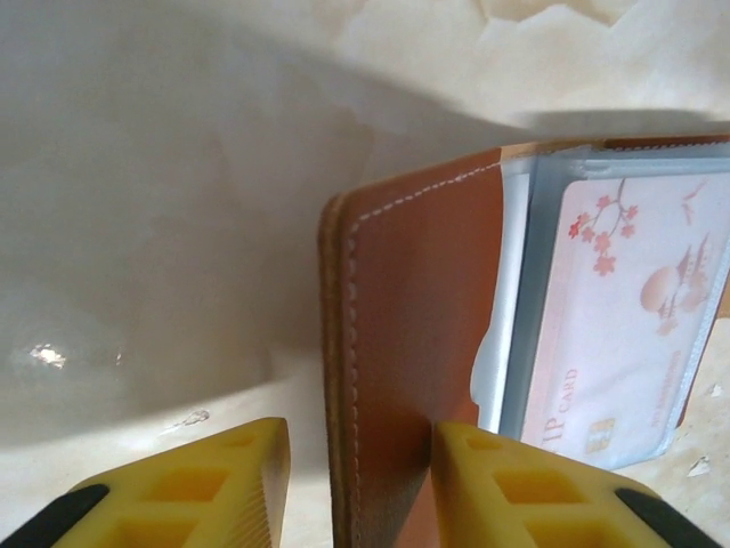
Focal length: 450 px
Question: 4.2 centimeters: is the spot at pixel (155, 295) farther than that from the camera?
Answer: yep

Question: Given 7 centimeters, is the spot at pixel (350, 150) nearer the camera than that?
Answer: nope

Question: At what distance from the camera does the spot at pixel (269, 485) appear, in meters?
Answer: 0.077 meters

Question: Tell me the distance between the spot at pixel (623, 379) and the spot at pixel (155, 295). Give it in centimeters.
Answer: 12.9 centimeters

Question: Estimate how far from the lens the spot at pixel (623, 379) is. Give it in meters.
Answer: 0.131 meters

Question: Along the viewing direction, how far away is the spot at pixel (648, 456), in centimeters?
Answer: 14.8 centimeters

